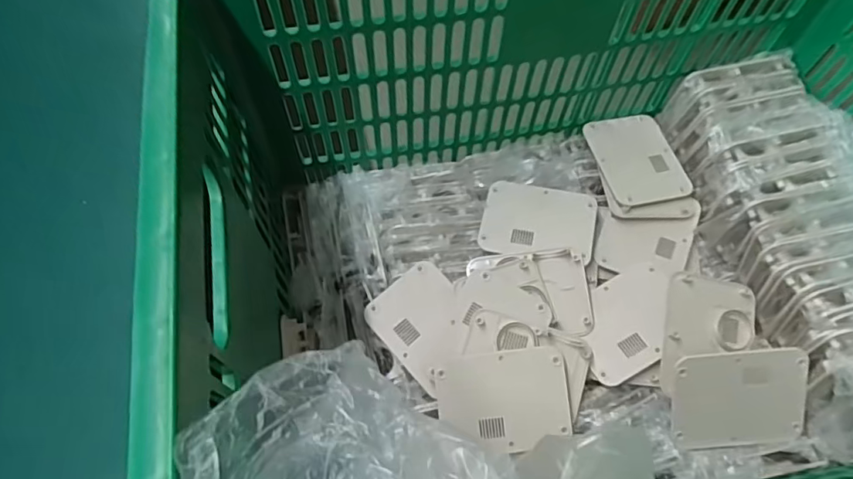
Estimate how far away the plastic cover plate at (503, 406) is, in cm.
50.7
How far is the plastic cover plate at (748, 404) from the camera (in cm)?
50.0
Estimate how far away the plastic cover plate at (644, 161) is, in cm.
63.1
